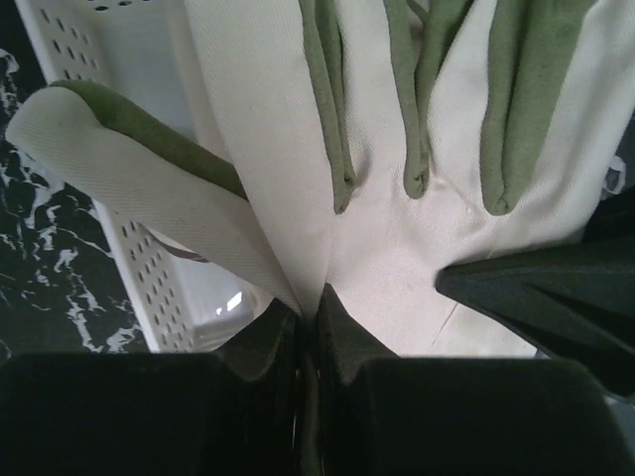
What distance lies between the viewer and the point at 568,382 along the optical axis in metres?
0.032

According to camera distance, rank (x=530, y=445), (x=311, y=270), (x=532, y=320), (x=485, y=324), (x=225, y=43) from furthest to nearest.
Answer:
(x=485, y=324)
(x=532, y=320)
(x=311, y=270)
(x=225, y=43)
(x=530, y=445)

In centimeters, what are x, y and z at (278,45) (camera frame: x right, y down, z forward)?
(-0.8, -5.3, 10.3)

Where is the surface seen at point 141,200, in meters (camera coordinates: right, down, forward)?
(-0.046, -0.011, 0.106)

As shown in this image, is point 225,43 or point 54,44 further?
point 54,44

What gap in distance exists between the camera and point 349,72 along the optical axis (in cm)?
11.6

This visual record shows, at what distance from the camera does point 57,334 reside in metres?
0.310

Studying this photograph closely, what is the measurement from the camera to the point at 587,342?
0.492 feet

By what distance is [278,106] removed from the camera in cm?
10.9

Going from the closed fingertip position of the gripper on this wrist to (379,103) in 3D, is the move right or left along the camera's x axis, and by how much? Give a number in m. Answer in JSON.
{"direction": "right", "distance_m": 0.023}

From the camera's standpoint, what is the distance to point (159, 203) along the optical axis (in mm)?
108

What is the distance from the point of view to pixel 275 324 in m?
0.099

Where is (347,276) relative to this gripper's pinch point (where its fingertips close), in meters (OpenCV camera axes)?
(0.016, -0.005, 0.007)

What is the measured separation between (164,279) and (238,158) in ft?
0.668

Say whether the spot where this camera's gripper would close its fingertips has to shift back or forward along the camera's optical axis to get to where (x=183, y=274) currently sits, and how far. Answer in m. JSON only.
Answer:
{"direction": "forward", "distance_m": 0.165}

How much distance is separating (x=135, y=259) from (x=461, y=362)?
24.9cm

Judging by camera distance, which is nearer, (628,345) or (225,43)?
(225,43)

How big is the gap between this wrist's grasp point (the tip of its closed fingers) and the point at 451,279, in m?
0.063

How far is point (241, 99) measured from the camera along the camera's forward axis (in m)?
0.106

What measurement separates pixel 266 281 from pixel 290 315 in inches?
0.67

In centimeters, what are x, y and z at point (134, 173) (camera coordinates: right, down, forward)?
(-4.8, -1.9, 10.7)

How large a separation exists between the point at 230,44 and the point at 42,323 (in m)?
0.304

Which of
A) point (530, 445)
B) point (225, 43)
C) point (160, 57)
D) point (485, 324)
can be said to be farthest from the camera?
point (160, 57)

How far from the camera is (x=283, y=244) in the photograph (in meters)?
0.121

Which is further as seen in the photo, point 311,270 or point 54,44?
point 54,44

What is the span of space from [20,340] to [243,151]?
30.7 cm
